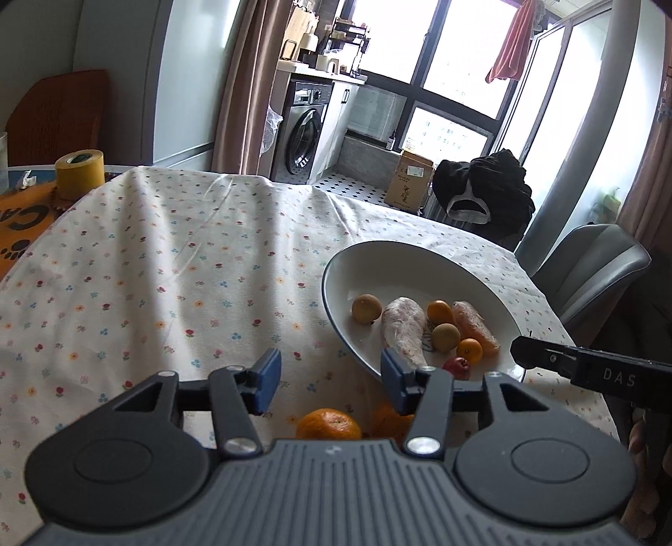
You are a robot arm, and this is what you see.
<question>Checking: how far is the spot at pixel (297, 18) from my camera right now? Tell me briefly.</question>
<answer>Approximately 116.7 cm.</answer>
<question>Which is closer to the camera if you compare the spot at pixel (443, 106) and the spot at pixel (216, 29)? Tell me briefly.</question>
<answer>The closer one is the spot at pixel (216, 29).</answer>
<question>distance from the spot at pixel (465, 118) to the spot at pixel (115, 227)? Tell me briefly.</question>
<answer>Approximately 278.3 cm.</answer>
